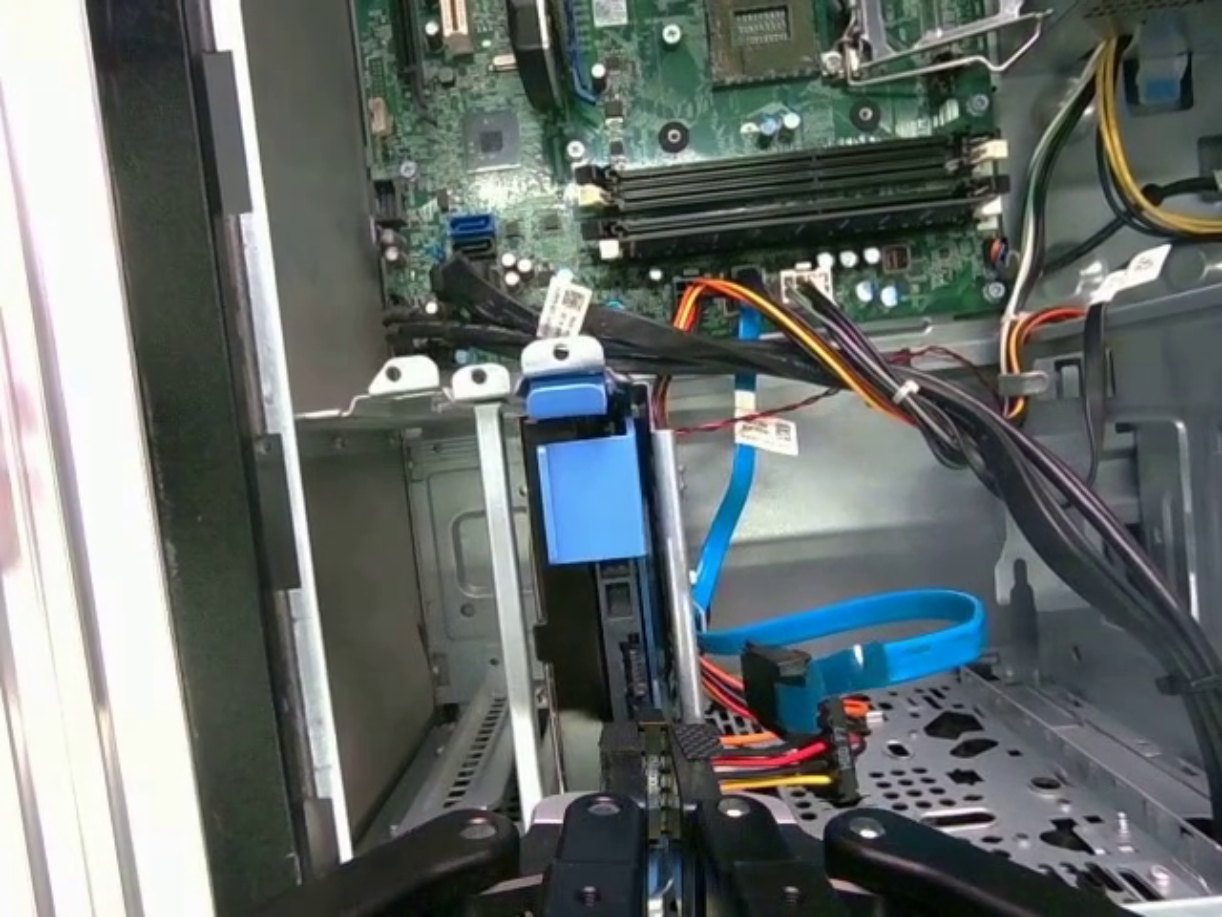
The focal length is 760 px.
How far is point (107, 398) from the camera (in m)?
0.33
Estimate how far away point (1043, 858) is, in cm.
19.1
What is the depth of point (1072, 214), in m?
0.30
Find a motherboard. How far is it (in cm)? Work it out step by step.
Position in the image: (638, 148)
Edges: (369, 160), (1003, 160)
Apparent span = 1003 − 369 = 634 px
Real span ≈ 24.3 cm
Distance = focal length × real span ÷ apparent span = 760 × 24.3 ÷ 634 = 29.1 cm
